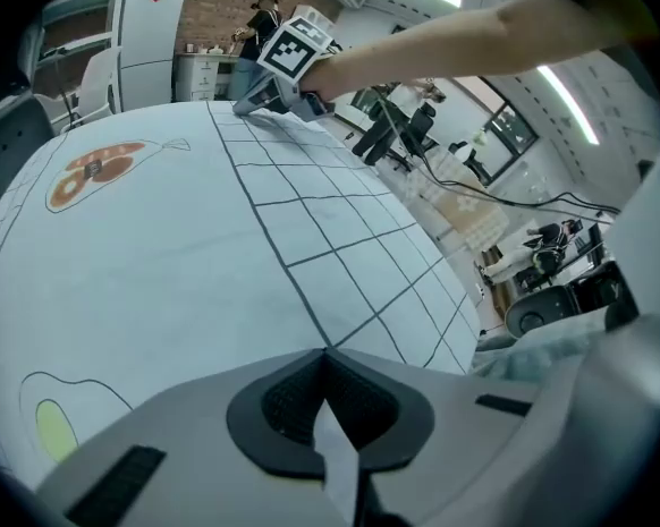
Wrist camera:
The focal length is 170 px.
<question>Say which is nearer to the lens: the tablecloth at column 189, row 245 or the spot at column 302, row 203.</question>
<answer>The tablecloth at column 189, row 245 is closer.</answer>
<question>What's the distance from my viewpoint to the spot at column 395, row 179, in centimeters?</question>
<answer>I'd estimate 231.4cm.</answer>
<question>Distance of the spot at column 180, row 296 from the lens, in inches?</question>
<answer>3.4in or so.</answer>
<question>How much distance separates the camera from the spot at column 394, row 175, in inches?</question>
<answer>It's 94.7in away.</answer>
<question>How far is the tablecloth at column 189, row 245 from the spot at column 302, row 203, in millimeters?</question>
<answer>Just about 116mm.</answer>
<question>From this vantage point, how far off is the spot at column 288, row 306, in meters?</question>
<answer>I'd say 0.117m.</answer>
